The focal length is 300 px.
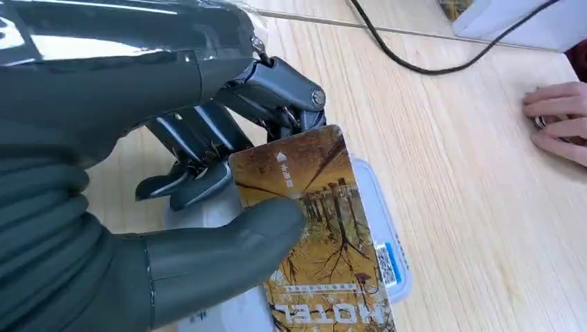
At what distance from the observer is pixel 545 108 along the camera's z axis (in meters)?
0.330

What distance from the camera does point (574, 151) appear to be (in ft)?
1.018

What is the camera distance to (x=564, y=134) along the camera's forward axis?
31.3 cm

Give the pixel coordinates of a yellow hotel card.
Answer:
(321, 234)

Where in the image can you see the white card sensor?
(384, 229)

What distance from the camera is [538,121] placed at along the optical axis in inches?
13.56

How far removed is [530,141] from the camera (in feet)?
1.104
